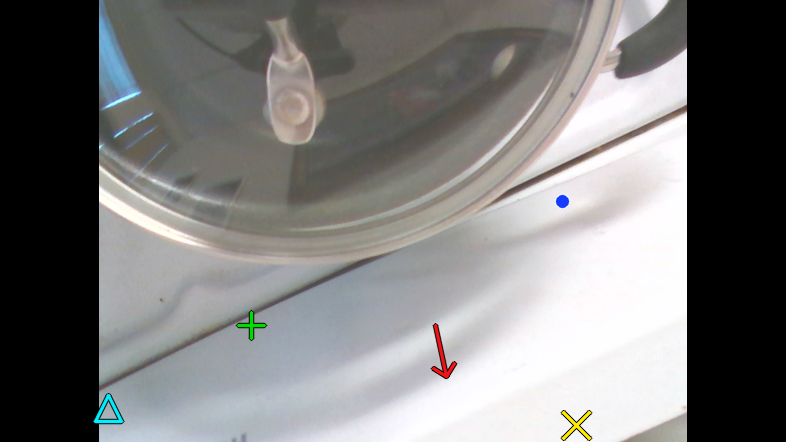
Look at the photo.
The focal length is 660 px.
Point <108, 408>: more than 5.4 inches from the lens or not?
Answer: Yes.
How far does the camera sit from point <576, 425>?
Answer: 8.1 inches.
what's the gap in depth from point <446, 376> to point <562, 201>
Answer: 2.3 inches.
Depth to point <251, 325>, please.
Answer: 12.4 inches.
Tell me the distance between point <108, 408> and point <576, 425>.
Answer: 8.4 inches.
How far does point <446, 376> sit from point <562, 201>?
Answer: 3.9 inches.
